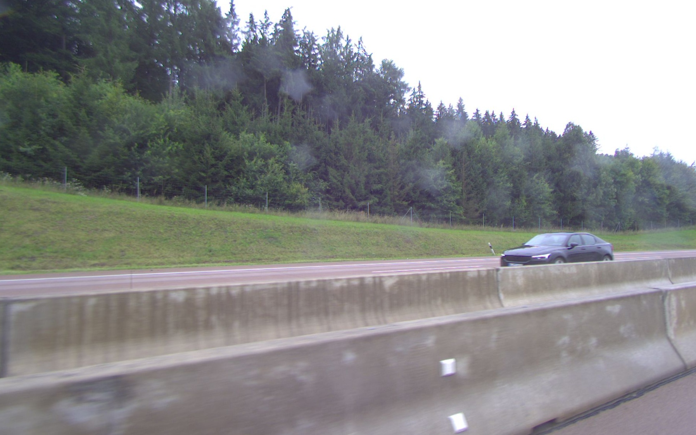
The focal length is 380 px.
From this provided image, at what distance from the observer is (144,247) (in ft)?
72.1

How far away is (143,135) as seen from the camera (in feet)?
108

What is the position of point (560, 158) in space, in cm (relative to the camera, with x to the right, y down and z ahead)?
(3283, -873, 5830)

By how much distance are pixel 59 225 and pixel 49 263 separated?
4188 mm

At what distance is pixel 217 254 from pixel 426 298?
20.0m

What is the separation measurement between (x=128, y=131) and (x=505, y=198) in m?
43.6

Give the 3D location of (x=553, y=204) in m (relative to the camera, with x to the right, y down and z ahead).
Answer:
(31.03, -1.86, 57.10)

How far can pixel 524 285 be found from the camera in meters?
6.49

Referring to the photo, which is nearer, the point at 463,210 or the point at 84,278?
the point at 84,278

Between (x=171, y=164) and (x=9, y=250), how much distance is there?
1519 centimetres

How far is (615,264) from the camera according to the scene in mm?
8067

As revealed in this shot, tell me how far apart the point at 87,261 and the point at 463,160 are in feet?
144

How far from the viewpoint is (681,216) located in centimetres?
7266

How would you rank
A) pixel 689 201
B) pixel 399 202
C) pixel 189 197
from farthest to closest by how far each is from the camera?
pixel 689 201, pixel 399 202, pixel 189 197

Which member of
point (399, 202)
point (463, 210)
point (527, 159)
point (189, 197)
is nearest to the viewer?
point (189, 197)

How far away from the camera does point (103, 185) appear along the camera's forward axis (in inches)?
1165

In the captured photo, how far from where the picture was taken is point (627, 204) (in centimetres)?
6671

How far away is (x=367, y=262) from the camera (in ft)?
60.3

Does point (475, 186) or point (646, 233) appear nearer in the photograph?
point (475, 186)

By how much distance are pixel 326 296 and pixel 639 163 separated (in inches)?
3358

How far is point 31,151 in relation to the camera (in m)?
28.4

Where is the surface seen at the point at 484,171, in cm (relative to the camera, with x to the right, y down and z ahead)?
(1793, -575, 4990)

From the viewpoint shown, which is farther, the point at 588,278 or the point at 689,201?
the point at 689,201
